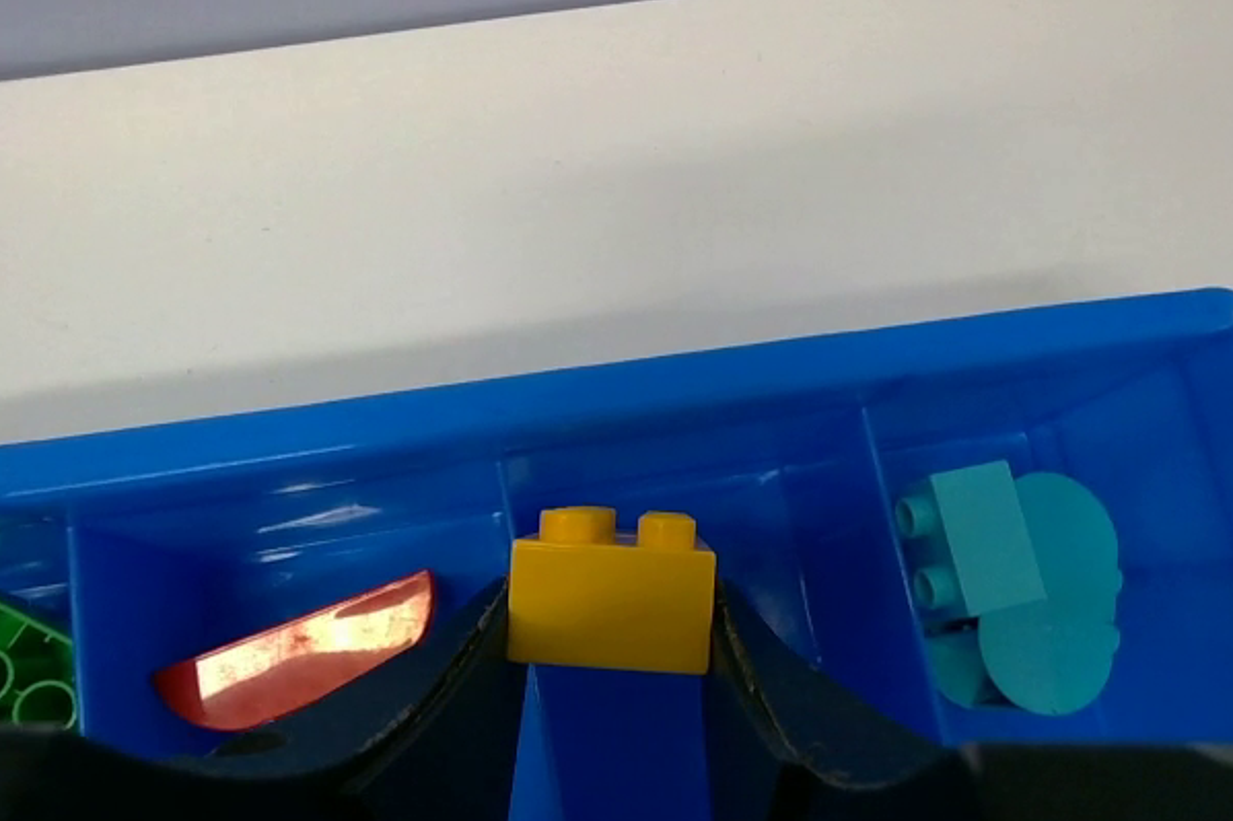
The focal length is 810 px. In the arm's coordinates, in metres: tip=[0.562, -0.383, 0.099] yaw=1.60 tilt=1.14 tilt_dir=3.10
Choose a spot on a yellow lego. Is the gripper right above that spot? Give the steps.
Yellow lego: pixel (608, 597)
Spot straight below the gripper: (613, 590)
Offset right in the image: about -0.003 m
Offset up in the image: about -0.005 m
Image right, in the arm's axes = (cos(yaw), sin(yaw)) = (cos(1.60), sin(1.60)) = (-0.029, 1.000)
Image up, in the arm's axes = (-sin(yaw), cos(yaw)) = (-1.000, -0.029)
Move = offset right * image right + offset up * image up = -0.003 * (-0.029, 1.000) + (-0.005) * (-1.000, -0.029) = (0.005, -0.003) m
Target = tip + move = (0.562, -0.383) + (0.005, -0.003) = (0.567, -0.386) m
Length of the move = sqrt(0.005^2 + (-0.003)^2) = 0.006 m
Lined up (within 0.02 m)? 0.006 < 0.02, so yes
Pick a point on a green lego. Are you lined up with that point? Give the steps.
Green lego: pixel (31, 659)
Spot straight below the gripper: (613, 590)
Offset right in the image: about -0.126 m
Offset up in the image: about -0.012 m
Image right, in the arm's axes = (cos(yaw), sin(yaw)) = (cos(1.60), sin(1.60)) = (-0.029, 1.000)
Image up, in the arm's axes = (-sin(yaw), cos(yaw)) = (-1.000, -0.029)
Move = offset right * image right + offset up * image up = -0.126 * (-0.029, 1.000) + (-0.012) * (-1.000, -0.029) = (0.016, -0.126) m
Target = tip + move = (0.562, -0.383) + (0.016, -0.126) = (0.578, -0.509) m
Length of the move = sqrt(0.016^2 + (-0.126)^2) = 0.127 m
Lined up (within 0.02 m)? 0.127 >= 0.02, so no
